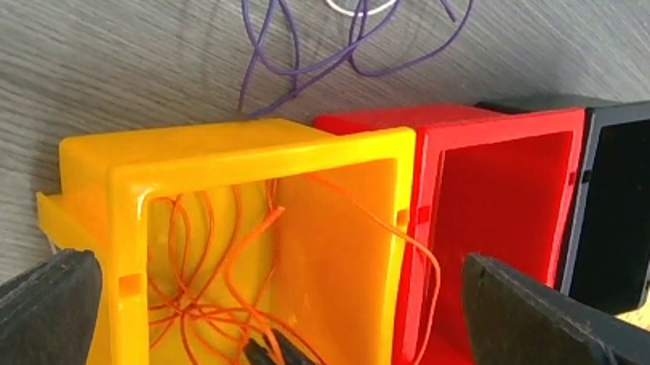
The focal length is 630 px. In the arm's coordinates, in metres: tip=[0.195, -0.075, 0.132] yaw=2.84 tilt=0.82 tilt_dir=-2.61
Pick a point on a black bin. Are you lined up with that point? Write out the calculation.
Black bin: pixel (631, 140)
Going straight down, the gripper lands at: (93, 156)
Offset right in the image ~ 0.326 m
Offset up in the image ~ -0.027 m (measured parallel to the ground, though from here the point appears above the landing spot)
Image right, in the arm's axes = (cos(yaw), sin(yaw)) = (cos(2.84), sin(2.84)) = (-0.955, 0.297)
Image up, in the arm's axes = (-sin(yaw), cos(yaw)) = (-0.297, -0.955)
Move = offset right * image right + offset up * image up = 0.326 * (-0.955, 0.297) + (-0.027) * (-0.297, -0.955) = (-0.303, 0.123) m
Target = tip + move = (0.195, -0.075) + (-0.303, 0.123) = (-0.108, 0.048) m
Length of the move = sqrt((-0.303)**2 + 0.123**2) = 0.327 m
Lined up (within 0.02 m)? 0.327 >= 0.02, so no
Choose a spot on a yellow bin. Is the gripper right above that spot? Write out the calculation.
Yellow bin: pixel (332, 300)
Going straight down, the gripper lands at: (93, 156)
Offset right in the image ~ 0.085 m
Offset up in the image ~ -0.069 m
Image right, in the arm's axes = (cos(yaw), sin(yaw)) = (cos(2.84), sin(2.84)) = (-0.955, 0.297)
Image up, in the arm's axes = (-sin(yaw), cos(yaw)) = (-0.297, -0.955)
Move = offset right * image right + offset up * image up = 0.085 * (-0.955, 0.297) + (-0.069) * (-0.297, -0.955) = (-0.061, 0.091) m
Target = tip + move = (0.195, -0.075) + (-0.061, 0.091) = (0.134, 0.016) m
Length of the move = sqrt((-0.061)**2 + 0.091**2) = 0.110 m
Lined up (within 0.02 m)? 0.110 >= 0.02, so no
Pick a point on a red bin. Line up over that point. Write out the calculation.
Red bin: pixel (495, 175)
Going straight down, the gripper lands at: (93, 156)
Offset right in the image ~ 0.207 m
Offset up in the image ~ -0.034 m
Image right, in the arm's axes = (cos(yaw), sin(yaw)) = (cos(2.84), sin(2.84)) = (-0.955, 0.297)
Image up, in the arm's axes = (-sin(yaw), cos(yaw)) = (-0.297, -0.955)
Move = offset right * image right + offset up * image up = 0.207 * (-0.955, 0.297) + (-0.034) * (-0.297, -0.955) = (-0.188, 0.094) m
Target = tip + move = (0.195, -0.075) + (-0.188, 0.094) = (0.007, 0.019) m
Length of the move = sqrt((-0.188)**2 + 0.094**2) = 0.210 m
Lined up before moving (within 0.02 m)? 0.210 >= 0.02, so no
